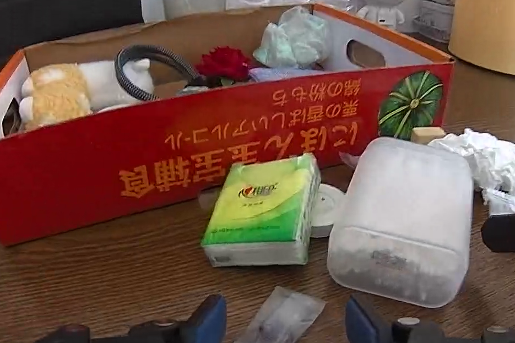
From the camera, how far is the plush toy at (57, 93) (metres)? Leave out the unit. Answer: 0.270
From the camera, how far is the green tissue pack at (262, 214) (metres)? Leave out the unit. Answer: 0.197
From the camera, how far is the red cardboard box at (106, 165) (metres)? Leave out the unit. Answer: 0.208
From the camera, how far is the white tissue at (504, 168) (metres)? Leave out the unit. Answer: 0.243
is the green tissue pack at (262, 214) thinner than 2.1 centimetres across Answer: No
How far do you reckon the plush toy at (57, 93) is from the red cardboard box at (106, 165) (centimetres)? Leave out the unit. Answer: 11.7
